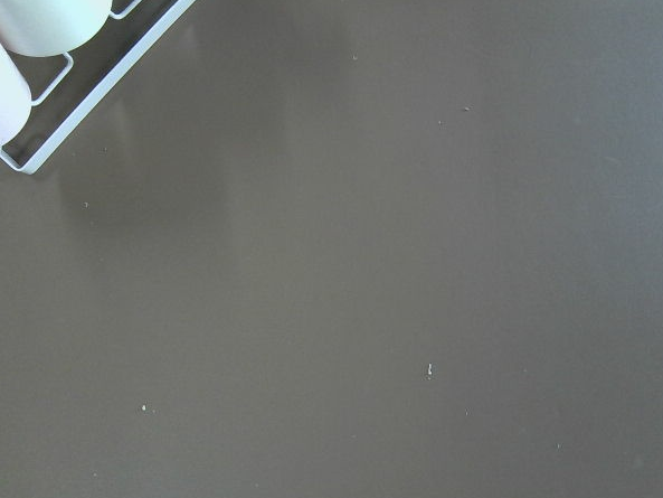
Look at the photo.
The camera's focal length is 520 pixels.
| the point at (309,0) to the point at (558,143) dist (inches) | 8.2 |
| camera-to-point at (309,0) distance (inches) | 14.9 |
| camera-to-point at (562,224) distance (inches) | 14.6 |
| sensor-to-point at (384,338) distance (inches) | 14.5 |
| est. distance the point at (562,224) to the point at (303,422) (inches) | 9.2 |
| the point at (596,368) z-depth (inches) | 14.5 |
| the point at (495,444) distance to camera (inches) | 14.4 |
